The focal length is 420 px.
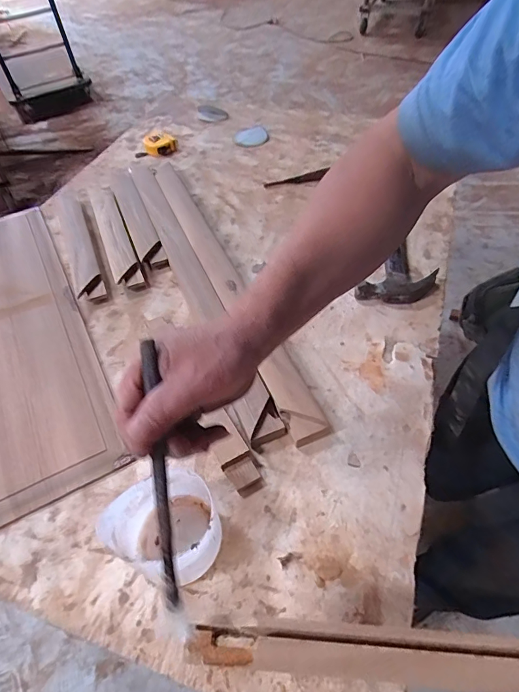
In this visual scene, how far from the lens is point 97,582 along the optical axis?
44.1 centimetres

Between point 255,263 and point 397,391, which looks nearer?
point 397,391

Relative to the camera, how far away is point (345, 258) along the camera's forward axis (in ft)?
1.149

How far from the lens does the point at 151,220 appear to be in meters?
0.813

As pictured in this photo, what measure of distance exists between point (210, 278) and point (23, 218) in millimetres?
450

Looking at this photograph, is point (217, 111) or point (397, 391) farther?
point (217, 111)

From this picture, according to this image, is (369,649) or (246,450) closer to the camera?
(369,649)

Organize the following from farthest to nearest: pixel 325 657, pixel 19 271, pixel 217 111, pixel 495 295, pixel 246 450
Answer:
pixel 217 111 > pixel 19 271 > pixel 495 295 > pixel 246 450 > pixel 325 657

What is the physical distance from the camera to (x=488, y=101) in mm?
278

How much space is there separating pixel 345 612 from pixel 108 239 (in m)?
0.680

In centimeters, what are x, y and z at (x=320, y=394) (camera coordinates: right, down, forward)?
(8.4, 6.6, 57.7)

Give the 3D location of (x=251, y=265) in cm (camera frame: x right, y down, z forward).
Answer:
(-1.3, -14.3, 75.3)

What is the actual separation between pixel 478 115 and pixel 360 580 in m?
0.423

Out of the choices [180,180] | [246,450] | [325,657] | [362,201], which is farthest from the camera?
[180,180]

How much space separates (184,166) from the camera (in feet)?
3.249

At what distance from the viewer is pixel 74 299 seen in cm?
72.0

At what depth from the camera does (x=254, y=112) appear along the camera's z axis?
114.9 cm

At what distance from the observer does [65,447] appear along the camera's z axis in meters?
0.529

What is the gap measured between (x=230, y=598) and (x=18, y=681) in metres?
0.930

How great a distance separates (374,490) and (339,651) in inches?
9.02

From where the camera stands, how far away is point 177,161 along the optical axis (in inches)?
39.53

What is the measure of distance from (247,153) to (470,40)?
2.613 ft

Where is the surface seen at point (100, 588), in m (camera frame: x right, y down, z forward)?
(-0.165, 0.252, 0.437)
